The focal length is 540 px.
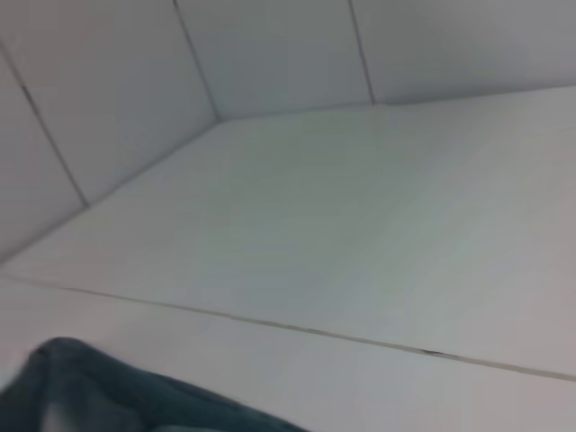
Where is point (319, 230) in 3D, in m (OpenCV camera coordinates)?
(0.030, 0.016, 0.625)

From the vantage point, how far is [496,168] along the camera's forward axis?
63.1cm

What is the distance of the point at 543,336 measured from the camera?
384 mm

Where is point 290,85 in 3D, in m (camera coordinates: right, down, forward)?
(-0.007, -0.250, 1.034)

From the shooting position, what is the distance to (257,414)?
39.7 centimetres

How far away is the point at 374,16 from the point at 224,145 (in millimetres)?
367

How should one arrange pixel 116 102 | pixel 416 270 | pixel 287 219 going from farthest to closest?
pixel 116 102, pixel 287 219, pixel 416 270

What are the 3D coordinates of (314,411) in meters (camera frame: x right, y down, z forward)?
(0.014, 0.137, 0.386)

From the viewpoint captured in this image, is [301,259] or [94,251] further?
[94,251]

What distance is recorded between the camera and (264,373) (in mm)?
438

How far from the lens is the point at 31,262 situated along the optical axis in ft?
2.743

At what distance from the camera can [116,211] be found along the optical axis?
92.6 cm

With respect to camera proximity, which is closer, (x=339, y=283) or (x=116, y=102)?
(x=339, y=283)

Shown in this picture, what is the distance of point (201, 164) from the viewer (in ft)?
3.267

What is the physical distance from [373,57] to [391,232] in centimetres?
44.6

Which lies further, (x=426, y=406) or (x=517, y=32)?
(x=517, y=32)

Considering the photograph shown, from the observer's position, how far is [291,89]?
1.040 m

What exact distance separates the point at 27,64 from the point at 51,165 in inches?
6.24

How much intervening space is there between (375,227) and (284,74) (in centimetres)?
52.6

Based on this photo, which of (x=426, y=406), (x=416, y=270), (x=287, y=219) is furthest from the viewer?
(x=287, y=219)

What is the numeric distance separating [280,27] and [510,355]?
0.760 meters

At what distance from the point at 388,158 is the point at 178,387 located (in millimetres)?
440

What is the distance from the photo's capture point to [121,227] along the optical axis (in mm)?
854
